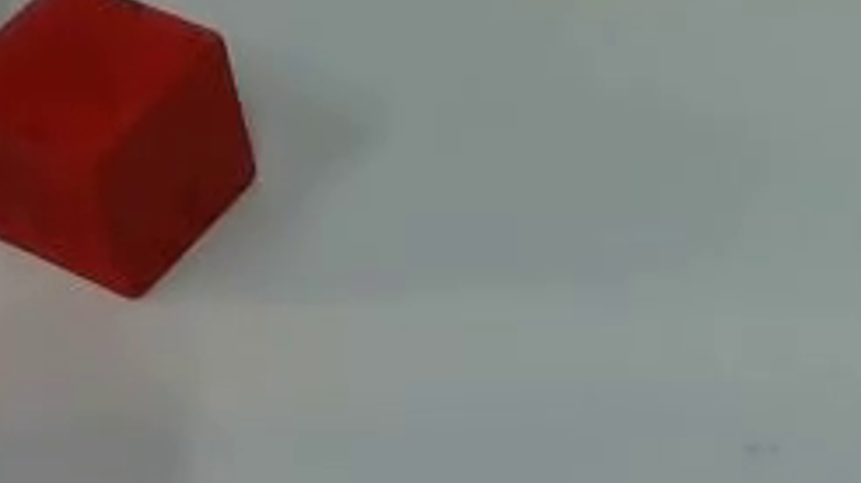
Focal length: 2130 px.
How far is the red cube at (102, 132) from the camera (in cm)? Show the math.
Real span: about 6.7 cm
Opposite edges: (0, 30), (203, 233)
Span in the image = sqrt((203 - 0)^2 + (233 - 30)^2) = 287 px
Distance = focal length * real span / span in the image = 2130 * 6.7 / 287 = 49.7 cm
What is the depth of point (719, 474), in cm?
48.3
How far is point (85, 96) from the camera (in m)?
0.501
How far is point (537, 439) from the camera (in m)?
0.491
